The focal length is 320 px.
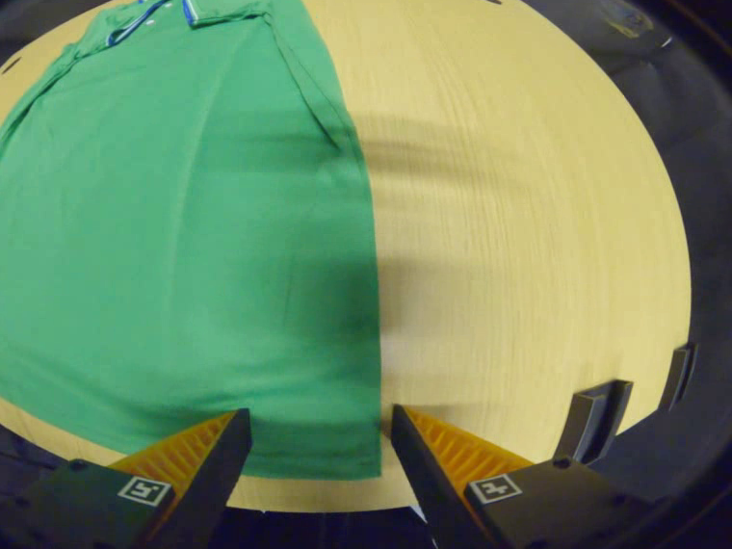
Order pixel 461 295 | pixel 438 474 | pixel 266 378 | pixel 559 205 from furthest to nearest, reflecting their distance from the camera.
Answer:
pixel 559 205, pixel 461 295, pixel 266 378, pixel 438 474

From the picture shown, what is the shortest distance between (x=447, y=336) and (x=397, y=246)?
0.186ft

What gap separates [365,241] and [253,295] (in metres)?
0.061

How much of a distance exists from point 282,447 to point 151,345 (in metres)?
0.089

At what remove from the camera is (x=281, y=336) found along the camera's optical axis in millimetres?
135

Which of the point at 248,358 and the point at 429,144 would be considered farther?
the point at 429,144

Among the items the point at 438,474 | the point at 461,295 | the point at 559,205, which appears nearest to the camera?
the point at 438,474

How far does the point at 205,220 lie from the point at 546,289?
0.639ft

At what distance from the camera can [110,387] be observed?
0.371ft

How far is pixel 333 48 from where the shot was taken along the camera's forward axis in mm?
168

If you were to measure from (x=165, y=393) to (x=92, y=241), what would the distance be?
4.26 inches

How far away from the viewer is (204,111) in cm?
14.6

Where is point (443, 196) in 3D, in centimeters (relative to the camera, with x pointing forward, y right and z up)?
(15.9, 4.3, 4.7)

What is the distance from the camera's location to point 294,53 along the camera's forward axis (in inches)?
6.41

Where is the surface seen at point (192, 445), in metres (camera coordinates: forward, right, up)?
(0.083, -0.061, -0.073)

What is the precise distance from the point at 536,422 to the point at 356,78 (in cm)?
27.3

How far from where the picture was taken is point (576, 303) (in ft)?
0.538

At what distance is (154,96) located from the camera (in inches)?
5.55

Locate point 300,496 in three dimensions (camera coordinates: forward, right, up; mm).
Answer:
(124, -29, -138)

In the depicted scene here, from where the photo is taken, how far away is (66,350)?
0.361 feet

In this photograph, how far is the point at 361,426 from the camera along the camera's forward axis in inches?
5.30

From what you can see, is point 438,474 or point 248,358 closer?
point 438,474
